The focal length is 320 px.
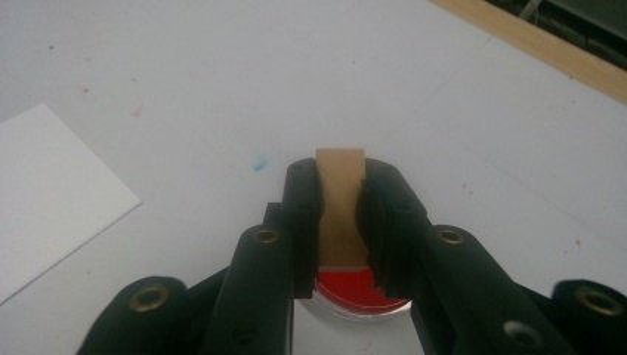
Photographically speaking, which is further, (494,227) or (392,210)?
(494,227)

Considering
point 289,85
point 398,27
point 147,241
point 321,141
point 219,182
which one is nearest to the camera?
point 147,241

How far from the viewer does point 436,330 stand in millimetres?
62

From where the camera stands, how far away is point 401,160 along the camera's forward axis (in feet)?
0.728

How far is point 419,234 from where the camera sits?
0.075 meters

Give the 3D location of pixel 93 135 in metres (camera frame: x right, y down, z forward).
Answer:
(-0.141, -0.028, 0.206)

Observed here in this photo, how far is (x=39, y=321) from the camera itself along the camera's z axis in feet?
0.490

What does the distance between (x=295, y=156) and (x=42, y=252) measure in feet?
0.485

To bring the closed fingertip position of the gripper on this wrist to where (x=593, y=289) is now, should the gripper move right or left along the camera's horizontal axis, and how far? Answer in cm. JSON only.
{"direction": "right", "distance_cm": 4.4}

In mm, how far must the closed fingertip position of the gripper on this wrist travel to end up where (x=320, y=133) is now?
121

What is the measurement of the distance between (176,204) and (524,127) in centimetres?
26.1

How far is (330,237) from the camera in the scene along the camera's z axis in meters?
0.096

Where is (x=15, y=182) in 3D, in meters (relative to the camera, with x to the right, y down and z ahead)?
(-0.171, 0.002, 0.184)

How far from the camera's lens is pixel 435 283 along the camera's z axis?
6.4cm

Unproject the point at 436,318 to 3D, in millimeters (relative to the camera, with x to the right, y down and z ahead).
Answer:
(24, 27, 62)

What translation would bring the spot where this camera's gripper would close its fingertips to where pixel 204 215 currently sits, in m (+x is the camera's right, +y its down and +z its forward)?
(-0.071, 0.013, 0.073)

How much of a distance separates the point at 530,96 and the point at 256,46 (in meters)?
0.237

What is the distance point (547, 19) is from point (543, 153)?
5.221 ft

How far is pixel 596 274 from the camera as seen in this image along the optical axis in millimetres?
193

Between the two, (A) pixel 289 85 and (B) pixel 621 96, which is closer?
(A) pixel 289 85

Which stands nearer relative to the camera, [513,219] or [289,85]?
[513,219]

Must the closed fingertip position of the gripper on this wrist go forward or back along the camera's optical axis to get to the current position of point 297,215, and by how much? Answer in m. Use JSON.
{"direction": "back", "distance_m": 0.034}

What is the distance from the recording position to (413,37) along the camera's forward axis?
0.982 ft

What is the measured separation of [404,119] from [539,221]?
0.113 m

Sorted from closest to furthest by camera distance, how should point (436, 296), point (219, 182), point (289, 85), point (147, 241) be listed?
point (436, 296) < point (147, 241) < point (219, 182) < point (289, 85)

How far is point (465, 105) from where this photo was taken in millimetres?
258

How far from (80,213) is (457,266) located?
0.196 m
